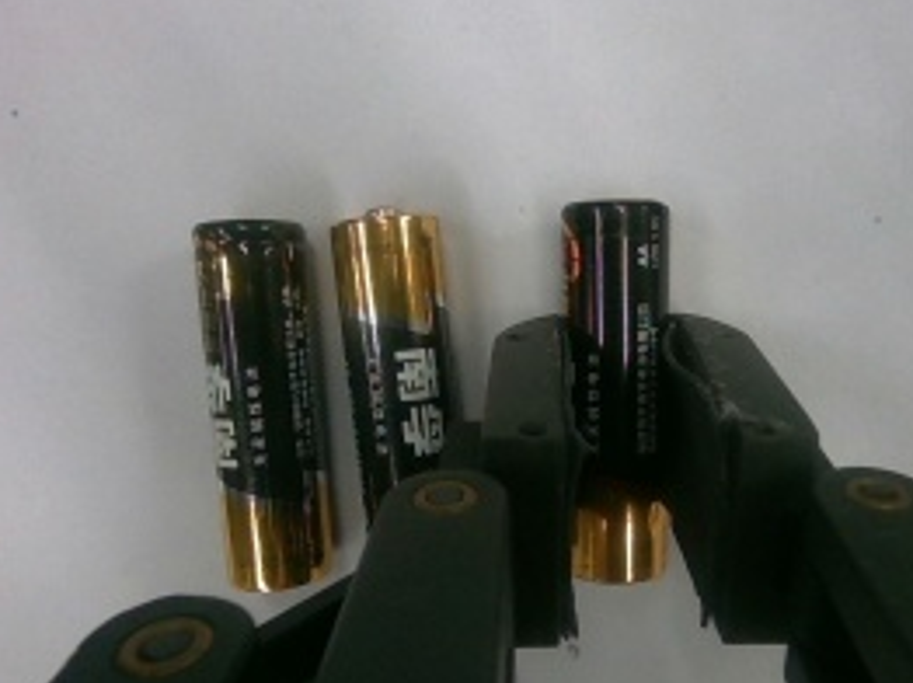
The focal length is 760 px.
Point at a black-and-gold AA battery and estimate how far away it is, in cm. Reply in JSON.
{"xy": [266, 392], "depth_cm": 9.8}
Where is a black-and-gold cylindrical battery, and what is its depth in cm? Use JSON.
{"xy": [615, 231], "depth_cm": 8.6}
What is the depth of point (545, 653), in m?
0.12
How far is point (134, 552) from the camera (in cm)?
11.5
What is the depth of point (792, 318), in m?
0.11
